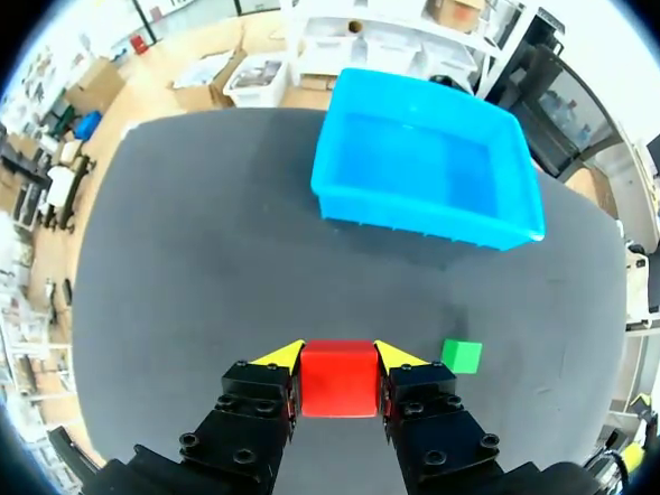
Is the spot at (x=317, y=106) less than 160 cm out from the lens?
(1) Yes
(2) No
1
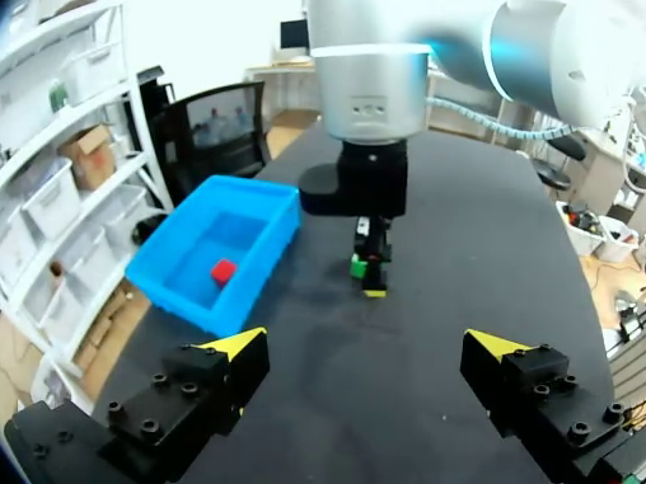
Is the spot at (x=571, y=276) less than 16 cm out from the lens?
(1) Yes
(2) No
2
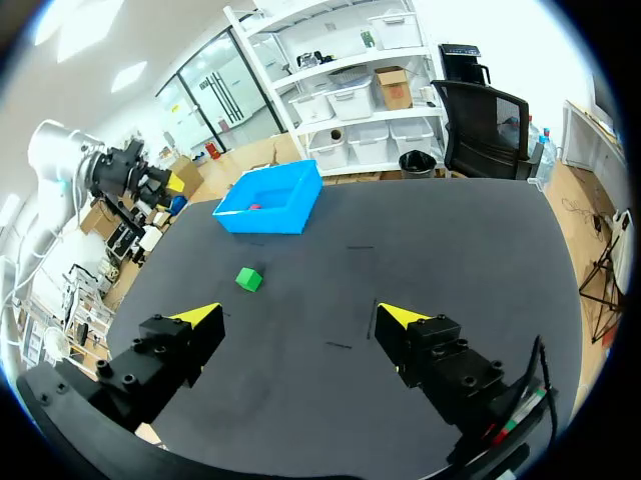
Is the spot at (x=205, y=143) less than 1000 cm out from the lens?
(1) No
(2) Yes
2
